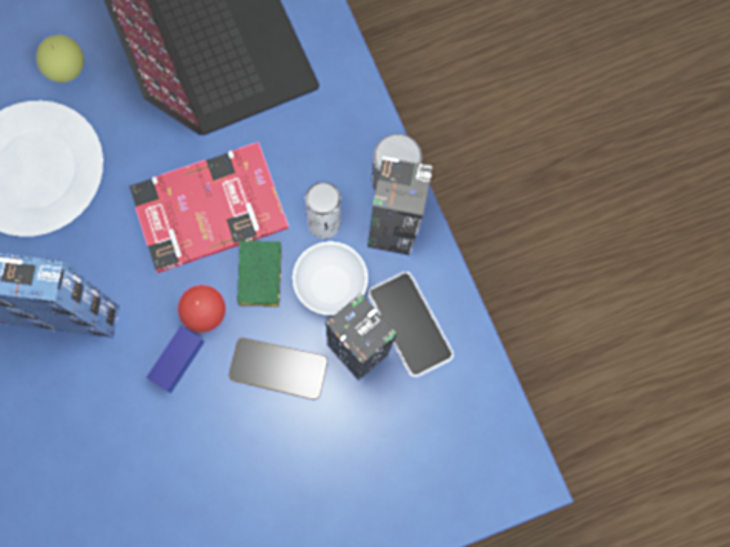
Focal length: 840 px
I want to know how far the phone @ (x=278, y=367) is from the surface at (x=501, y=449). Tell me briefly. The distance is about 0.37 metres.
I'd like the distance from the camera to the block @ (x=175, y=360). Tell me briefly. 1.29 metres or so.
Find which of the surface at (x=494, y=171) and the sponge @ (x=258, y=274) lies farther from the camera. Tell me briefly. That's the surface at (x=494, y=171).
Between the sponge @ (x=258, y=274) and the block @ (x=175, y=360), how far is it? Tell me briefly. Close to 0.19 metres.
how far the surface at (x=229, y=371) from the can @ (x=323, y=209)
Tell me briefly. Estimated: 0.30 metres.
Which is nearer in depth, the can @ (x=323, y=209) or the surface at (x=686, y=377)? Tell me briefly. The can @ (x=323, y=209), it seems.
